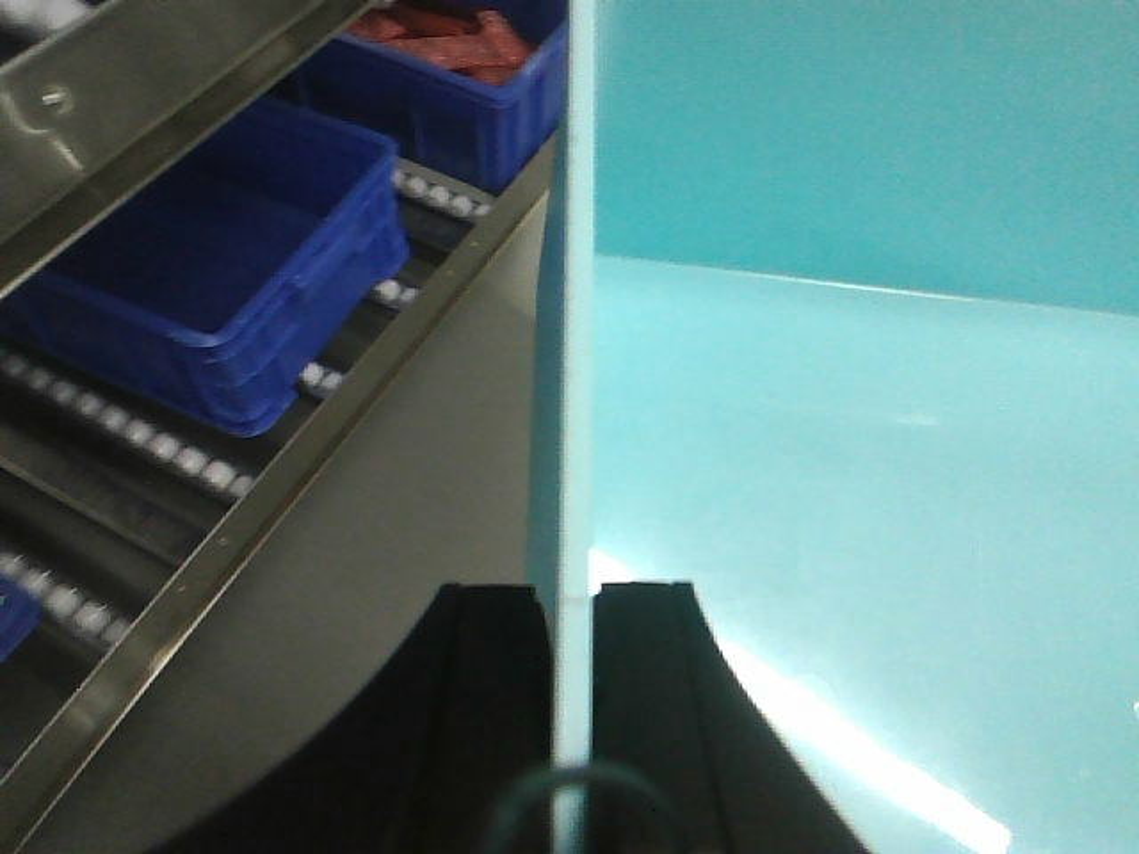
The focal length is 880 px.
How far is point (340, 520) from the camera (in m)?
1.11
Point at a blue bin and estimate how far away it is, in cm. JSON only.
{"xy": [282, 214], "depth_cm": 106.4}
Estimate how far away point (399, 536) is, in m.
1.13
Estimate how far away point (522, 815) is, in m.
0.07
